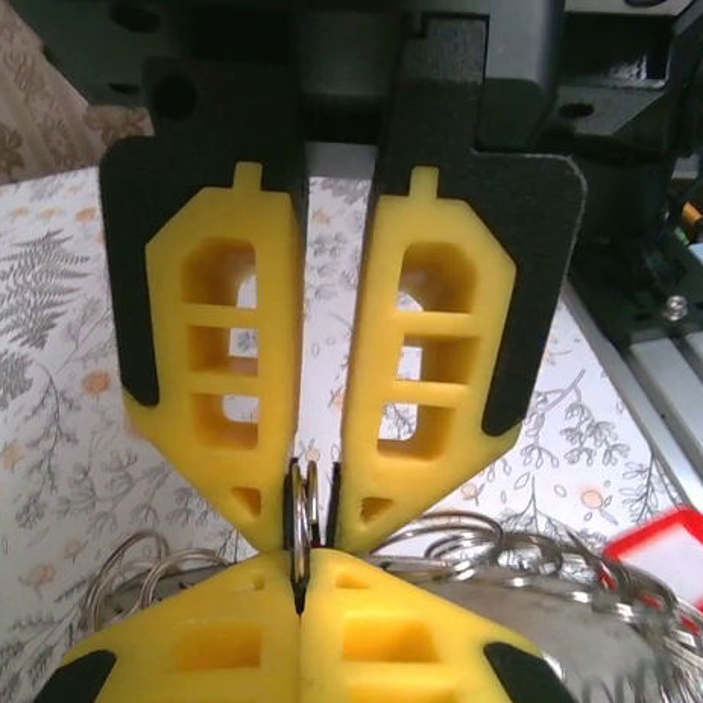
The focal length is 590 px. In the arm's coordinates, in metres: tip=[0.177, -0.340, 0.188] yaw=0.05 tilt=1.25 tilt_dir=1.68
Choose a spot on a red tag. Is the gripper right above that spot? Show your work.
Red tag: pixel (693, 553)
Spot straight below the gripper: below the picture
Error right in the picture ≈ 0.136 m
Error up in the picture ≈ 0.076 m
Picture right, in the arm's axes = (cos(yaw), sin(yaw)) = (cos(0.05), sin(0.05)) = (0.999, 0.050)
Picture up, in the arm's axes = (-sin(yaw), cos(yaw)) = (-0.050, 0.999)
Move = error right · picture right + error up · picture up = 0.136 · (0.999, 0.050) + 0.076 · (-0.050, 0.999) = (0.132, 0.083) m
Target = tip + move = (0.177, -0.340) + (0.132, 0.083) = (0.309, -0.257) m
Length of the move = √(0.132² + 0.083²) = 0.156 m
Lined up (within 0.02 m)? 0.156 ≥ 0.02, so no
